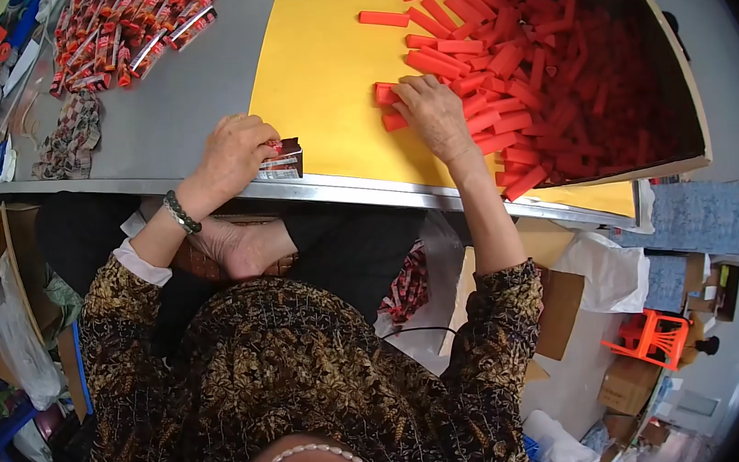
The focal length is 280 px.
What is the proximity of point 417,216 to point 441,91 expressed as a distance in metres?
0.231

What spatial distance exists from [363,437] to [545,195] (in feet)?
1.637

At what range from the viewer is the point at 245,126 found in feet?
0.851

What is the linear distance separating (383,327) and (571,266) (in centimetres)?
72.2

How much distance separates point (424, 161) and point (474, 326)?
23.8 centimetres

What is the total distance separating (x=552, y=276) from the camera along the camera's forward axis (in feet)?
2.810

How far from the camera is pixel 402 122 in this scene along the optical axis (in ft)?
1.232

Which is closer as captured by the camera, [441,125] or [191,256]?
[441,125]

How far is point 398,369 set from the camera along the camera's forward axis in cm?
29.2

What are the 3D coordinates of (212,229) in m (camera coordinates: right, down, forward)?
(-0.268, -0.001, 0.430)

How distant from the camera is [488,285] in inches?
12.41

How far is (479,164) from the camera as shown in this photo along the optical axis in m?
0.320

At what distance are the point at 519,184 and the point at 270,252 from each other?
436 millimetres

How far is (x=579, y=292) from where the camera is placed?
717mm

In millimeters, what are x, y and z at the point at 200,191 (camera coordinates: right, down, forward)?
(-170, -40, 247)

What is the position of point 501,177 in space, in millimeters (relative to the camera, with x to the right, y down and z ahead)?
(216, -85, 421)

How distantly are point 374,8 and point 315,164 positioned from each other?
0.296 m

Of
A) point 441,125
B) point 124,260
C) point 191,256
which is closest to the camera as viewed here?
point 124,260

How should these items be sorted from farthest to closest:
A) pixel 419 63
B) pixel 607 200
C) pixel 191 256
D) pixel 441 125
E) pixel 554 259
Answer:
1. pixel 554 259
2. pixel 607 200
3. pixel 191 256
4. pixel 419 63
5. pixel 441 125

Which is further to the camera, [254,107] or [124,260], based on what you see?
[254,107]

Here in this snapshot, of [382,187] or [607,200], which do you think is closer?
[382,187]

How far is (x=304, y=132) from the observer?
35.7cm

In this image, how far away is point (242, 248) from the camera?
0.440 m
